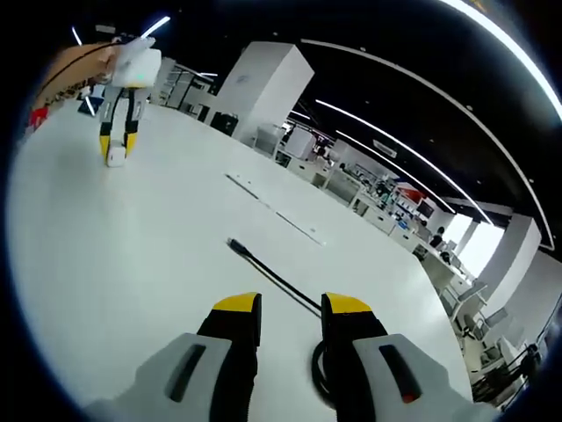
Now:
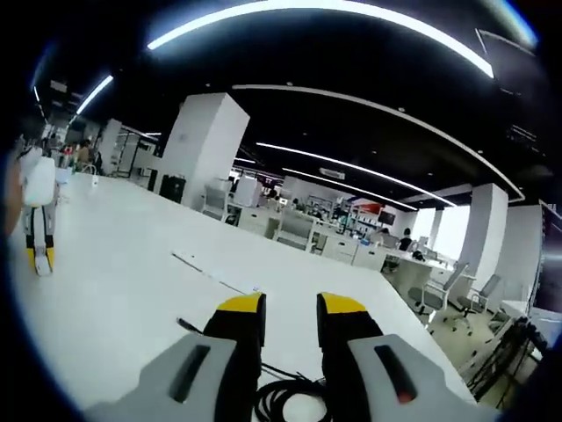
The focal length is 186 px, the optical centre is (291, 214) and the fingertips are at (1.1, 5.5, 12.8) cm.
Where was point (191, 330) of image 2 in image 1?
[243, 254]
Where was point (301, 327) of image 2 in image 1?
[348, 277]
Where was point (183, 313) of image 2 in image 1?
[236, 234]
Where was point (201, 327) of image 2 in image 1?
[256, 254]
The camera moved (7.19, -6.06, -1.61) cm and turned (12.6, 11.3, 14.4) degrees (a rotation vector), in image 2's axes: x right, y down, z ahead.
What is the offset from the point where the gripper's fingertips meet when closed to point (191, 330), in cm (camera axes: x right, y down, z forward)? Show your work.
In image 1: (243, 254)
Lens distortion: too large to triangulate
Estimated depth: about 21.1 cm
Right of the camera: about -15.2 cm
Down from the camera: about 17.6 cm
From the fingertips = (right, down, depth) - fingertips = (-15.2, 17.6, 21.1) - (1.1, 5.5, 12.8) = (-16.3, 12.1, 8.3) cm
Between the fingers? no
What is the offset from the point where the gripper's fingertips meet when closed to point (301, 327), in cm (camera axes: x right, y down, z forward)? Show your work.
In image 1: (348, 277)
Lens distortion: too large to triangulate
Estimated depth: about 31.9 cm
Right of the camera: about 2.0 cm
Down from the camera: about 22.5 cm
From the fingertips = (right, down, depth) - fingertips = (2.0, 22.5, 31.9) - (1.1, 5.5, 12.8) = (0.9, 17.0, 19.1) cm
Between the fingers? no
